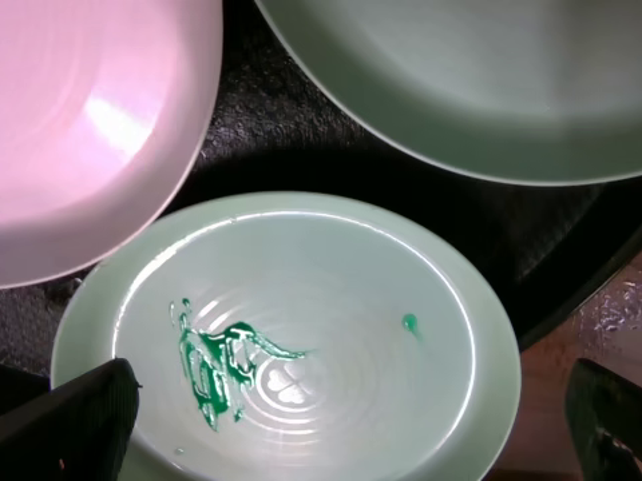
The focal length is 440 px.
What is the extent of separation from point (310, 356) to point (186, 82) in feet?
0.393

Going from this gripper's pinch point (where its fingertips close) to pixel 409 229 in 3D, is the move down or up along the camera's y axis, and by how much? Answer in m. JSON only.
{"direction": "up", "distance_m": 0.038}

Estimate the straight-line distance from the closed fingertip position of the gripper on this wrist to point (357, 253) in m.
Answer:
0.078

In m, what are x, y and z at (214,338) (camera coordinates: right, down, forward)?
(-0.045, 0.042, 0.186)

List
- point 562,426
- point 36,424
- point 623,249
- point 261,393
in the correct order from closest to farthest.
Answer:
point 36,424
point 623,249
point 261,393
point 562,426

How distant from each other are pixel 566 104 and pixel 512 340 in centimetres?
8.7

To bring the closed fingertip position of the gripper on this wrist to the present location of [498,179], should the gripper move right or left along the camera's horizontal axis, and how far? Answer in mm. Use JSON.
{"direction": "right", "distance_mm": 51}

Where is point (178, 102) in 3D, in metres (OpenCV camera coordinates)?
(-0.043, -0.042, 0.134)

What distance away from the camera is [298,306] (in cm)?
17.9

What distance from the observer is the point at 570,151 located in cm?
13.6

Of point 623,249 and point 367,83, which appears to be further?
point 623,249

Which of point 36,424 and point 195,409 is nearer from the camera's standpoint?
point 36,424

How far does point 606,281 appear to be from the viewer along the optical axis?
17.0 cm

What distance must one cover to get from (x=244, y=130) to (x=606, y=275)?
153mm

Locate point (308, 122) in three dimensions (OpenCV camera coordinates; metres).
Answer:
(-0.004, -0.041, 0.150)

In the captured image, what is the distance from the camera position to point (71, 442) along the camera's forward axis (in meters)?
0.077

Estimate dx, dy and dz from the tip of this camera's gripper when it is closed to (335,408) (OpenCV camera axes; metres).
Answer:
(0.002, 0.044, 0.107)

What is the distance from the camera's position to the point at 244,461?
21.5 cm

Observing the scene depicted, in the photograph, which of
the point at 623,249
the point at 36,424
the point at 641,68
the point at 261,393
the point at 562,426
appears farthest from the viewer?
the point at 562,426

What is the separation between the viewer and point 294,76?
5.56 inches

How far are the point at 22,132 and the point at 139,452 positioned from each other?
5.95 inches

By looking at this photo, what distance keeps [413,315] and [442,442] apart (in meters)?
0.073

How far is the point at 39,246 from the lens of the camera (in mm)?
160

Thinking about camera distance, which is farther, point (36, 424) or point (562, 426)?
point (562, 426)

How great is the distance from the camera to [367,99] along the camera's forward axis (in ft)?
0.429

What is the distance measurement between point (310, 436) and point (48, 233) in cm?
14.2

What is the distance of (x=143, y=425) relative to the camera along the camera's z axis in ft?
0.676
